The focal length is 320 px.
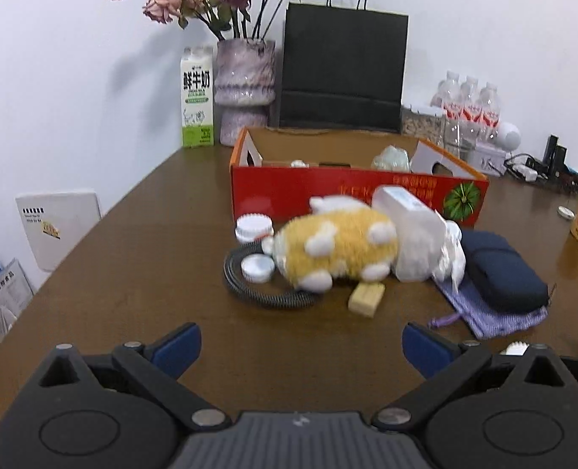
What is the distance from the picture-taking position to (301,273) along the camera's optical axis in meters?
0.232

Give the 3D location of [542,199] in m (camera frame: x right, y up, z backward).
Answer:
(0.559, 0.086, -0.536)

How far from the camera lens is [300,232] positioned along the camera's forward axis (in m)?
0.237

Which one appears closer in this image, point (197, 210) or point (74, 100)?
point (197, 210)

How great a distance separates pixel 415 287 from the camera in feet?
0.904

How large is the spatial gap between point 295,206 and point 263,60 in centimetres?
40.5

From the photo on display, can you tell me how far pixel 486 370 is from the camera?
74 mm

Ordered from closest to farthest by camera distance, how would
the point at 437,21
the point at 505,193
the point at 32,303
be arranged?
the point at 32,303 → the point at 505,193 → the point at 437,21

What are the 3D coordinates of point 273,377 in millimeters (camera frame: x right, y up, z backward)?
(-11, -94, -194)

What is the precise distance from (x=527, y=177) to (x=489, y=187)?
0.222m

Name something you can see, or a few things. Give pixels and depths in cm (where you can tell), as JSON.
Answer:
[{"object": "red cardboard box", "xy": [348, 192]}, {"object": "black paper bag", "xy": [343, 69], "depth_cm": 58.9}, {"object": "brown table", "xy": [144, 235], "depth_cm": 34.6}, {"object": "small tan block", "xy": [367, 298], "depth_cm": 24.4}, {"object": "milk carton", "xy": [197, 99], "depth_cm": 63.9}, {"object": "yellow-and-white plush toy", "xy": [339, 247], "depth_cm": 23.5}]

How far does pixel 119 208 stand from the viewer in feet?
1.336

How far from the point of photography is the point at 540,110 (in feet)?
2.179

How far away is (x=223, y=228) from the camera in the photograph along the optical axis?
0.364m

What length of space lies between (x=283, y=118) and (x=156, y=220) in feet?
1.253

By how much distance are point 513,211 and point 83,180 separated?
1.121 meters

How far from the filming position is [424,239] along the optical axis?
0.265 m

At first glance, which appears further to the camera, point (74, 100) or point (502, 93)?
point (74, 100)
